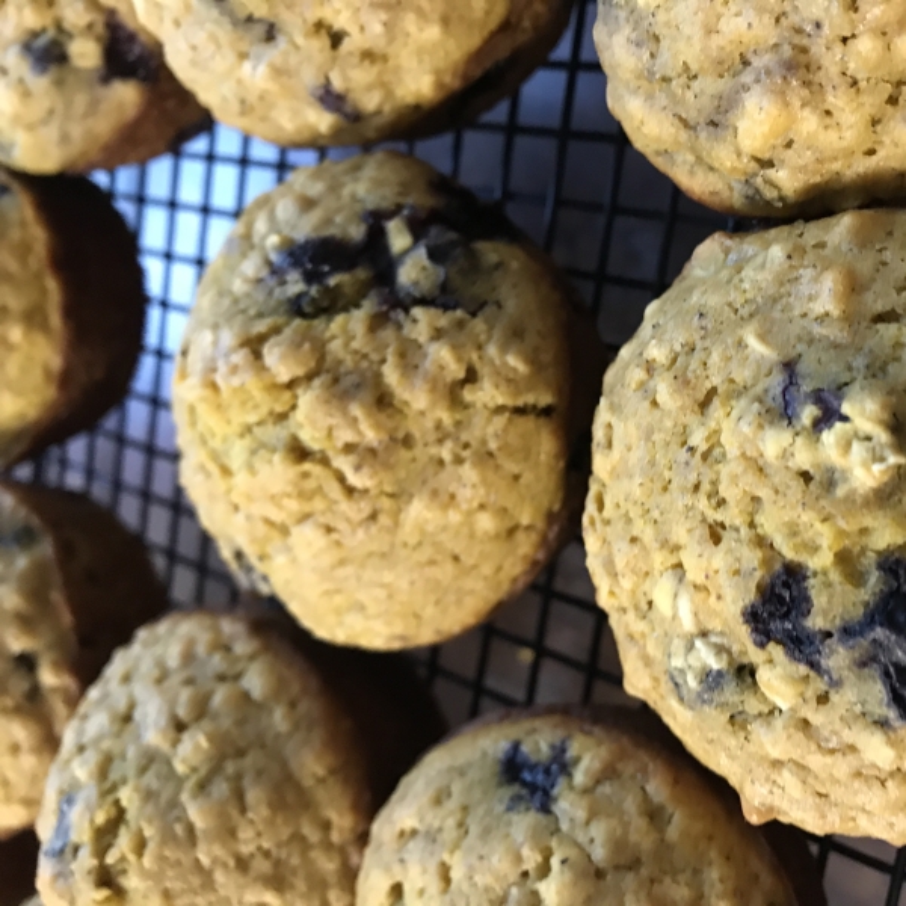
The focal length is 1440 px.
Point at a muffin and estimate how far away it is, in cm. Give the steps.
Pixel: (382, 402)
Endpoints: (360, 157), (405, 647)
Apparent size = sqrt((405 - 360)^2 + (647 - 157)^2) = 492 px
Physical size: about 6.9 cm
Depth = focal length * physical size / apparent size = 1440 * 6.9 / 492 = 20.2 cm
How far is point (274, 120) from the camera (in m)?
0.21
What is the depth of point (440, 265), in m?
0.20
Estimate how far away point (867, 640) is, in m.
0.16
